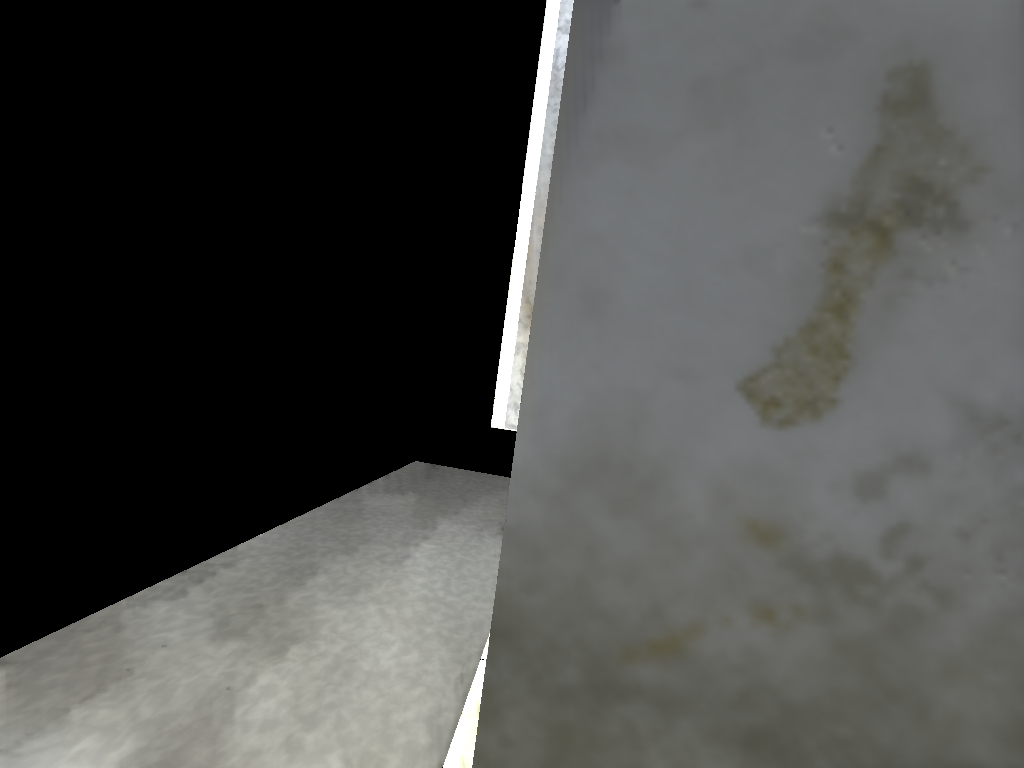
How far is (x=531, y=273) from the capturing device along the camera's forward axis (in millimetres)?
893

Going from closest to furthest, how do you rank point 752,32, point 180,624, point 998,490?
point 998,490, point 752,32, point 180,624

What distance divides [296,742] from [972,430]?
1453 millimetres

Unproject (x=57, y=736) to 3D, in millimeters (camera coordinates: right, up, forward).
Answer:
(-1104, -856, 944)

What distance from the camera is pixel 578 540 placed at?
311 mm

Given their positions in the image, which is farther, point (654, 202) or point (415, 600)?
point (415, 600)

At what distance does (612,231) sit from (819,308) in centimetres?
16.0

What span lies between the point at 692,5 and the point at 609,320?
247 millimetres

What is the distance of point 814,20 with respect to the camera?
284 mm

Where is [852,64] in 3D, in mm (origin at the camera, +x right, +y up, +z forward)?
(245, 230, 279)

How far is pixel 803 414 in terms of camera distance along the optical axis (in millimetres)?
284

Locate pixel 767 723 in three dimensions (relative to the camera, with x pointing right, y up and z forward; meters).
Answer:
(0.189, -0.252, 0.288)

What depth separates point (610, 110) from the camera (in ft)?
1.008

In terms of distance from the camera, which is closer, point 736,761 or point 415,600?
point 736,761

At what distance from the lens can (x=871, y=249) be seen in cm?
27.7

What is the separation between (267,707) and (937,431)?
5.089 ft

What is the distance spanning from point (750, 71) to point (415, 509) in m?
2.800

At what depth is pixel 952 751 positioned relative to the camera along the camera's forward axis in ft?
0.881

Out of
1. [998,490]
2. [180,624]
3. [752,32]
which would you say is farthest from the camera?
[180,624]

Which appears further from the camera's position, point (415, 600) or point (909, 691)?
point (415, 600)

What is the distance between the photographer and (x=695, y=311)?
11.68 inches

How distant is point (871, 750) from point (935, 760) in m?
0.039

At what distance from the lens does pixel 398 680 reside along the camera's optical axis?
4.076 ft
